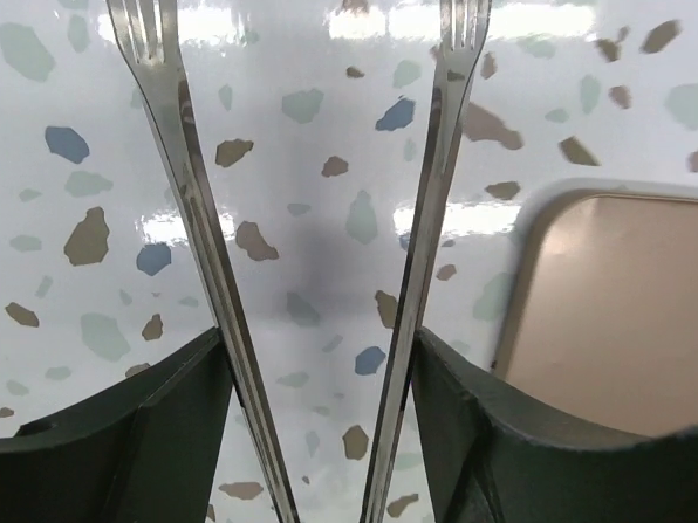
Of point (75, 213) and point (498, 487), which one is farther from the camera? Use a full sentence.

Of the two, point (498, 487) and point (75, 213), the farther is point (75, 213).

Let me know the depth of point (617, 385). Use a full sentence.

Point (617, 385) sits 21.2 cm from the camera.

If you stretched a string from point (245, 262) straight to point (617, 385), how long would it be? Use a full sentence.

The real-world distance between point (245, 262) and point (617, 385) is approximately 17.9 cm.

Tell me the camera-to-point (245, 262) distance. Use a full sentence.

Point (245, 262) is at a depth of 18.3 cm.

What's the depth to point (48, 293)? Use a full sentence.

The camera is separated from point (48, 293) by 18.3 cm.

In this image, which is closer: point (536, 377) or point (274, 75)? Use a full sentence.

Checking point (536, 377) against point (274, 75), the one with less depth is point (274, 75).

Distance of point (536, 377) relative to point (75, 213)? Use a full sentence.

The direct distance between point (75, 213) and point (536, 377) works out to 20.6 cm.

